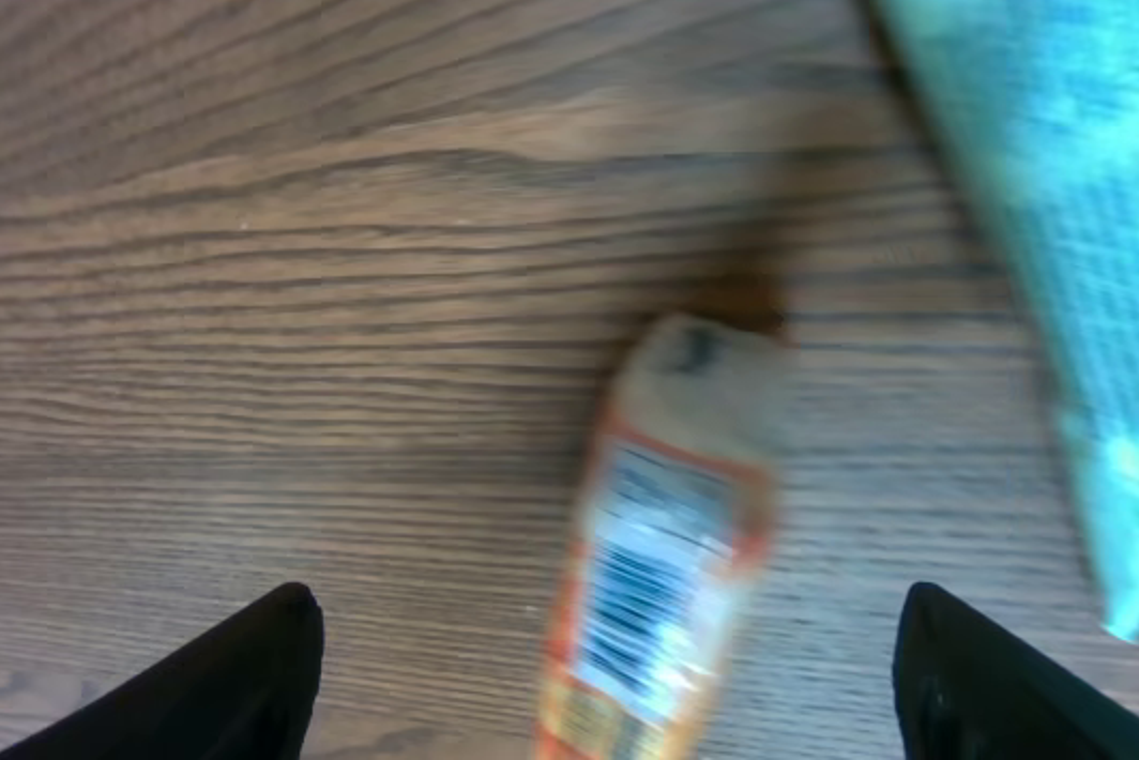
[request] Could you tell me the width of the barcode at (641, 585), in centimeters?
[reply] It's about 1.7 cm across.
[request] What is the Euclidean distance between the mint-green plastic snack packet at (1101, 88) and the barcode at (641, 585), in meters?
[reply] roughly 0.103 m
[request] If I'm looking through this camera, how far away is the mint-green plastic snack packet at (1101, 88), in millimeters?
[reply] Somewhere near 88 mm.
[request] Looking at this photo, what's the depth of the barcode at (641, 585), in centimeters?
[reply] I'd say 12.9 cm.
